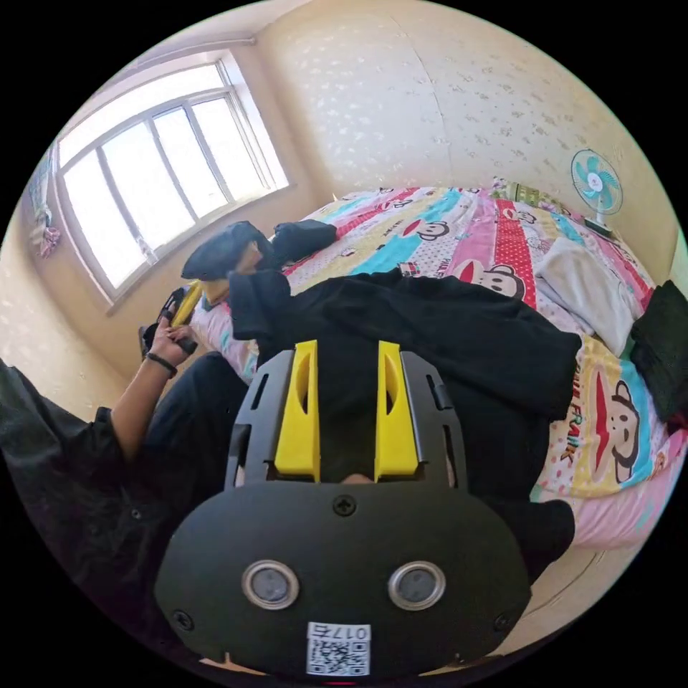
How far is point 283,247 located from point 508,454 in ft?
2.786

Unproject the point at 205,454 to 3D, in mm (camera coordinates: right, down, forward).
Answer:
(-289, 214, 326)

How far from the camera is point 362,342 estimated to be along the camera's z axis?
320 millimetres

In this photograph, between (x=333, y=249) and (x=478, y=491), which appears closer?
(x=478, y=491)

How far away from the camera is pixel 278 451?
6.2cm

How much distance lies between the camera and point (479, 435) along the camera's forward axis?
7.40 inches

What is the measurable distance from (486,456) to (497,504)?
5.9cm

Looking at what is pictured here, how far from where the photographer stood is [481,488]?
0.157 meters

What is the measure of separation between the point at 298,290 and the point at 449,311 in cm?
38.6

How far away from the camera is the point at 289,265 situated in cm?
69.2

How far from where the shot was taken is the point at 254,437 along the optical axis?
0.215 feet

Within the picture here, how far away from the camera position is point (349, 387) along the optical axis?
0.277m

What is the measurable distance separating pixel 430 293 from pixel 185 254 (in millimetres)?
1672

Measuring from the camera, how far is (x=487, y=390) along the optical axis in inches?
8.44

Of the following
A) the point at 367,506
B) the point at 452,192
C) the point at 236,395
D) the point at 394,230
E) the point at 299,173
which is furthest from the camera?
the point at 299,173

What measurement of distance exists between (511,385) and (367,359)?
205mm

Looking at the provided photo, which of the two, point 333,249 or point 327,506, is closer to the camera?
point 327,506

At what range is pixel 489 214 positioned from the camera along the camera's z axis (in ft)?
2.094

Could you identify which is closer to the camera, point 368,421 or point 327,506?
point 327,506

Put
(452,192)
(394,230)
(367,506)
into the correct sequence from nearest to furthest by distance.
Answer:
(367,506), (394,230), (452,192)

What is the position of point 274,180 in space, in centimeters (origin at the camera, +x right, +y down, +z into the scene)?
(-67.5, -164.1, 146.2)

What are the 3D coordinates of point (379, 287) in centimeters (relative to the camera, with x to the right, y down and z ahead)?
(7.0, -12.7, 38.9)

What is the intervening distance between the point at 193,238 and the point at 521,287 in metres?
1.874
